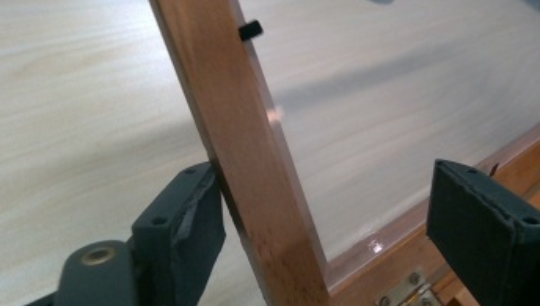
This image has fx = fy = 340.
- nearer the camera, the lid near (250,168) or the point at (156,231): The point at (156,231).
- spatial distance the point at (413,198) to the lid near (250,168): 15.6cm.
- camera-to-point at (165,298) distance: 6.7cm.
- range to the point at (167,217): 6.8cm.
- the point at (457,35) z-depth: 34.7cm.
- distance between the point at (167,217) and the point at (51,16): 23.0cm.
